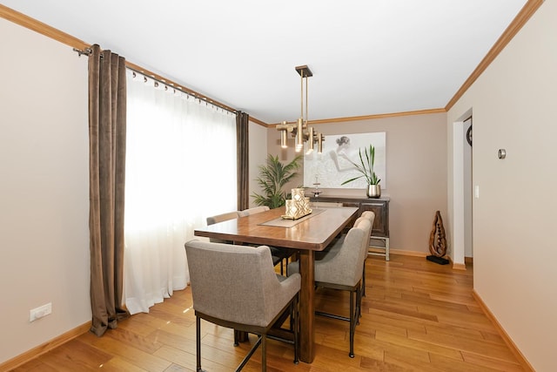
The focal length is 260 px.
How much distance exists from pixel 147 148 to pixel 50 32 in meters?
1.11

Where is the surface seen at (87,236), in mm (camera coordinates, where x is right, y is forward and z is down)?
(-1615, 2164, 427)

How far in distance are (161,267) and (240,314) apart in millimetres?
1768

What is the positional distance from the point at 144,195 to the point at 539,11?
3.36 m

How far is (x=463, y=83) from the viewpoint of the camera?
2953 millimetres

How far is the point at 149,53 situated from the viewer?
230cm

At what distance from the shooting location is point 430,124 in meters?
4.12

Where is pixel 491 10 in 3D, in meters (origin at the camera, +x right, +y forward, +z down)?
(1.42, 1.71, -1.17)

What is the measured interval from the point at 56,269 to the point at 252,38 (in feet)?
7.77

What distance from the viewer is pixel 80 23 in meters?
1.86

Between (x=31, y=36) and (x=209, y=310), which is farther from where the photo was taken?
(x=31, y=36)

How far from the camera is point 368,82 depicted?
2947mm

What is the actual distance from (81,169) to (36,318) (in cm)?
114

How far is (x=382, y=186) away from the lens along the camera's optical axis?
4395 mm

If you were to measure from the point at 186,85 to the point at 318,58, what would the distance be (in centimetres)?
164

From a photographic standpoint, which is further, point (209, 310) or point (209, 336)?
point (209, 336)

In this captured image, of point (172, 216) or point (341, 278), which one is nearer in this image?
point (341, 278)

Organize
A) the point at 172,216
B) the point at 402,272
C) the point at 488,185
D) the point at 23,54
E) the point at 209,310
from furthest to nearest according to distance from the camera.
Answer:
the point at 402,272 → the point at 172,216 → the point at 488,185 → the point at 23,54 → the point at 209,310

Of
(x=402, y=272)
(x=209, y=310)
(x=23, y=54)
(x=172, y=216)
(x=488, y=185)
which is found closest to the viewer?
(x=209, y=310)

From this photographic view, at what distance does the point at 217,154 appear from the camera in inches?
145

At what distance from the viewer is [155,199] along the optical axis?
274 cm

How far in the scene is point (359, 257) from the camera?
184cm

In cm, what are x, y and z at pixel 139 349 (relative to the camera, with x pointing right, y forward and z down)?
(-105, 193, 124)
